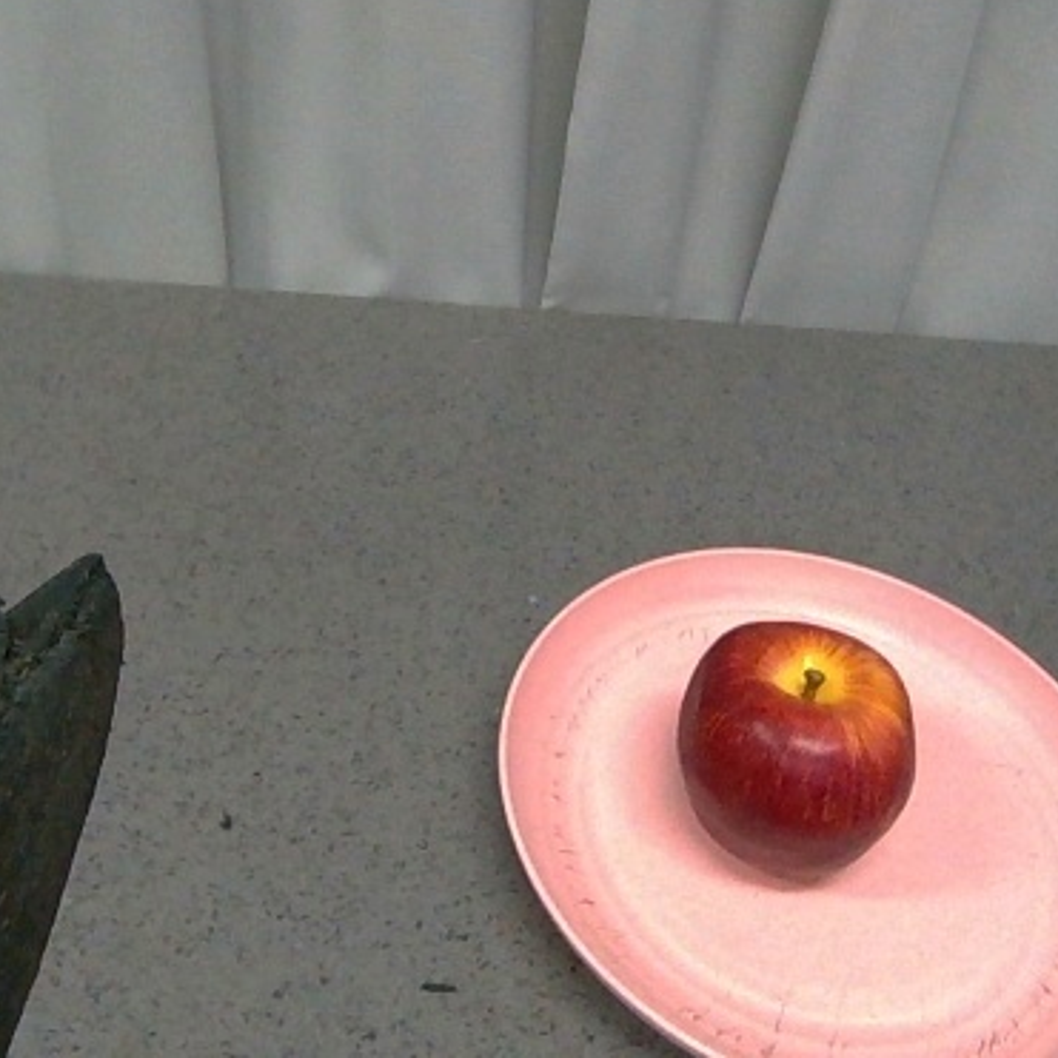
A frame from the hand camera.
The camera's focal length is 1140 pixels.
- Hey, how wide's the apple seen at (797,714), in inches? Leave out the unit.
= 2.9
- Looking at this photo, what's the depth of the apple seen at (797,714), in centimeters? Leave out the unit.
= 36.2
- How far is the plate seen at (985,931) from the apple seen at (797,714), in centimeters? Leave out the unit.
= 10.3
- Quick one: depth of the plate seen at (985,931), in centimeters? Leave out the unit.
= 37.6
